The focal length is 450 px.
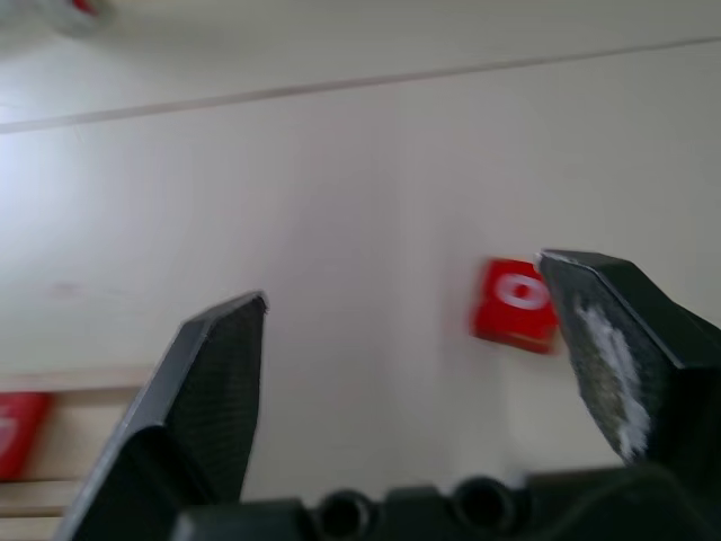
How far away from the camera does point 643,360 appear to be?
0.064 m

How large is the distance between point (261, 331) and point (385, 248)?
0.084 metres

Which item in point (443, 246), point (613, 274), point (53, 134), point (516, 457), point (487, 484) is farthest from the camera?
point (53, 134)

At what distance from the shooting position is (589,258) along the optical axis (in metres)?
0.082

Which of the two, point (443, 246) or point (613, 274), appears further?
point (443, 246)

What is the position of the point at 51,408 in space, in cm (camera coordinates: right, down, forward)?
(-10.8, 4.9, 15.6)

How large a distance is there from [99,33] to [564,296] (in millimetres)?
312

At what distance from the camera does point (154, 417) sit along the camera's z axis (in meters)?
0.061

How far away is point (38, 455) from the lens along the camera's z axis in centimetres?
14.8

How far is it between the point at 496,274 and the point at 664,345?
0.094 m

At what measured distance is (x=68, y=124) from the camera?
0.811ft

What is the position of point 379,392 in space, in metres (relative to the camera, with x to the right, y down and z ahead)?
(0.008, 0.041, 0.148)

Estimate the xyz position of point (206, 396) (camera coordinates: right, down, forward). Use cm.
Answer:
(-2.4, 2.0, 7.1)

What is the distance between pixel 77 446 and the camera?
5.80 inches

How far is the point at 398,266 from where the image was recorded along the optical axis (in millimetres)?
170

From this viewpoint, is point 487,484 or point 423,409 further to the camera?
point 423,409

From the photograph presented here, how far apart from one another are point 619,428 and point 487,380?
0.243 feet

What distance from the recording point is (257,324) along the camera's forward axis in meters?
0.098

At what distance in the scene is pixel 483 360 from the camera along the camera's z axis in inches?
5.80

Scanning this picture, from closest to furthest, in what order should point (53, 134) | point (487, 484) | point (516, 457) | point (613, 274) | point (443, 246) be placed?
point (487, 484)
point (613, 274)
point (516, 457)
point (443, 246)
point (53, 134)

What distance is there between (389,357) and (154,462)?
0.100m

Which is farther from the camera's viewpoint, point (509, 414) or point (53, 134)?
point (53, 134)
